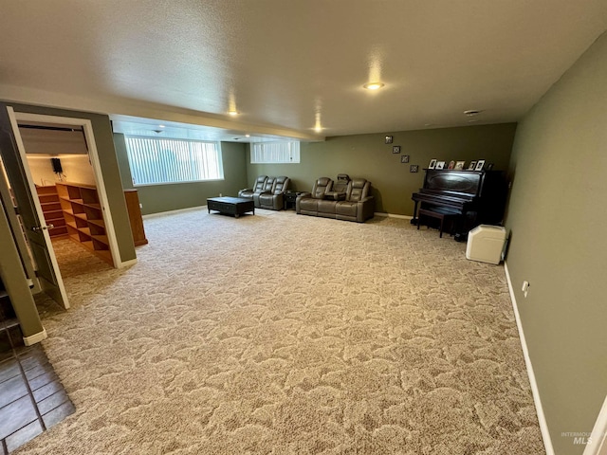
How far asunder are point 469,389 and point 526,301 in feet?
3.44

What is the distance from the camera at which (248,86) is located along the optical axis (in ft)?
8.41

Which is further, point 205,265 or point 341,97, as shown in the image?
point 205,265

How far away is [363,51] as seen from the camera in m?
1.73

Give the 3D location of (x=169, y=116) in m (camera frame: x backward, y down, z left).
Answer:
(-3.88, -1.78, 2.15)

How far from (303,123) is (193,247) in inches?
129

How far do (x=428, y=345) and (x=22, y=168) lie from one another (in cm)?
414

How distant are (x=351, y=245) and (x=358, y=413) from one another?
314cm

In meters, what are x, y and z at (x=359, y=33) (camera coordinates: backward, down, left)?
(-1.47, -1.18, -0.34)

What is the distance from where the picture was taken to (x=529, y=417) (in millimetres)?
1465

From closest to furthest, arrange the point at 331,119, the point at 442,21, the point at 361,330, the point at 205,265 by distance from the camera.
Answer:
the point at 442,21
the point at 361,330
the point at 205,265
the point at 331,119

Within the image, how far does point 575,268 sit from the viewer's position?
4.44 ft

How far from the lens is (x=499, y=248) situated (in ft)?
11.6

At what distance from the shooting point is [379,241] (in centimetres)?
472

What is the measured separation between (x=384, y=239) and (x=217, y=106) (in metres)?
3.72

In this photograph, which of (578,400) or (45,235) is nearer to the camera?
(578,400)

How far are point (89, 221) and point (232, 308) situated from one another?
336cm

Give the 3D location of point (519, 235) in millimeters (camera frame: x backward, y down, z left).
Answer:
(-2885, 96, -2566)

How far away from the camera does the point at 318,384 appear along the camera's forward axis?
1.71 m

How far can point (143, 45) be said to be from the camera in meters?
1.62

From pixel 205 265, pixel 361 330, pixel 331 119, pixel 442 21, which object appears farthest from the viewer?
pixel 331 119

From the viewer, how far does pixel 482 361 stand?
6.18ft

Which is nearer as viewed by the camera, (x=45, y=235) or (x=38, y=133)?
(x=45, y=235)
